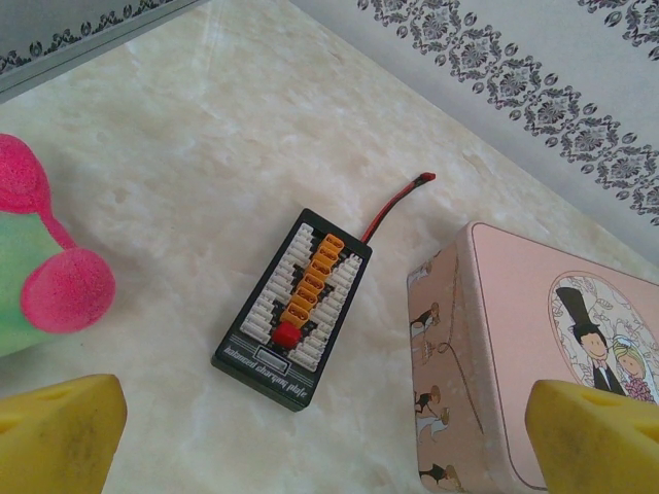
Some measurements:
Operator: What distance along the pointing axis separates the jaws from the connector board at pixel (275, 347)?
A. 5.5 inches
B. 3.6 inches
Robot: A
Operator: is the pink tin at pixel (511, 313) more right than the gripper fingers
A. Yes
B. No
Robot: A
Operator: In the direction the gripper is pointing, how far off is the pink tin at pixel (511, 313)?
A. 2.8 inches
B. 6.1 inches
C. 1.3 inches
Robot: B
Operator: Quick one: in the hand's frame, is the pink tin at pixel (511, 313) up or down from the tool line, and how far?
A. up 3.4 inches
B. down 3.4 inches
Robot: B
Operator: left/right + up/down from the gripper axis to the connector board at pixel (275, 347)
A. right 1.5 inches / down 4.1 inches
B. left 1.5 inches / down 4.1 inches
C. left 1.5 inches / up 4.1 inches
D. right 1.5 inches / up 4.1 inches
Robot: B
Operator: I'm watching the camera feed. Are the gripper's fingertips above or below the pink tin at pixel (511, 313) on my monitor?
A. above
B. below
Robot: B
